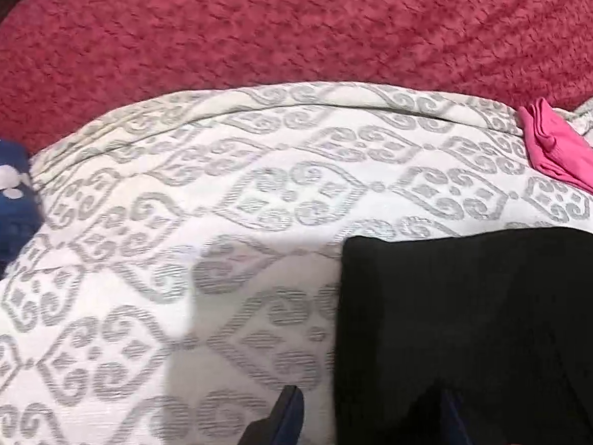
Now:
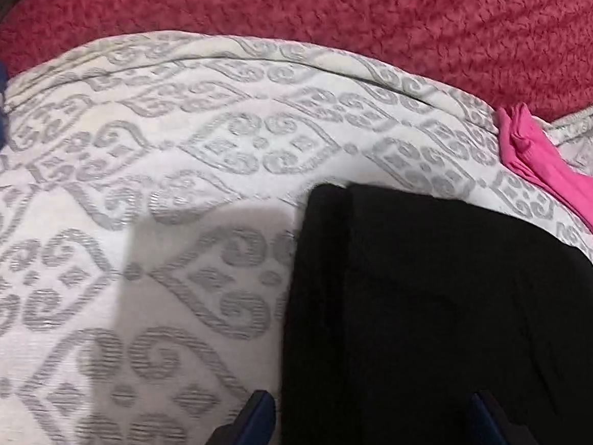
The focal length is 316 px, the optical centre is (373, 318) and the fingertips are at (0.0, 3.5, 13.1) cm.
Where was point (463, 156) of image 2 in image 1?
[491, 170]
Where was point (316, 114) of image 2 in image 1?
[339, 156]
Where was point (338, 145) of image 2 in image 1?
[365, 186]
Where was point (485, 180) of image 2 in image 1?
[517, 190]
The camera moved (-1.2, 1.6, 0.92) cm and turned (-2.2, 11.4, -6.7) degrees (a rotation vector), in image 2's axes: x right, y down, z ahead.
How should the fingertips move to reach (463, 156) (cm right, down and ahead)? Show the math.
In image 1: (491, 170)
Lens distortion: too large to triangulate
Depth ≈ 27.0 cm
Right of the camera ≈ 8.8 cm
Down from the camera ≈ -15.8 cm
From the fingertips = (right, down, depth) - fingertips = (8.8, -15.8, 27.0) - (0.0, 3.5, 13.1) = (8.8, -19.3, 13.9) cm
Would closing now pinch that exact spot? no
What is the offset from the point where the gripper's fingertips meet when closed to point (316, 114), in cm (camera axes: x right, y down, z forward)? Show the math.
In image 1: (339, 156)
Lens distortion: too large to triangulate
Depth ≈ 20.7 cm
Right of the camera ≈ -4.4 cm
Down from the camera ≈ -16.0 cm
From the fingertips = (right, down, depth) - fingertips = (-4.4, -16.0, 20.7) - (0.0, 3.5, 13.1) = (-4.4, -19.5, 7.6) cm
Would closing now pinch that exact spot? no
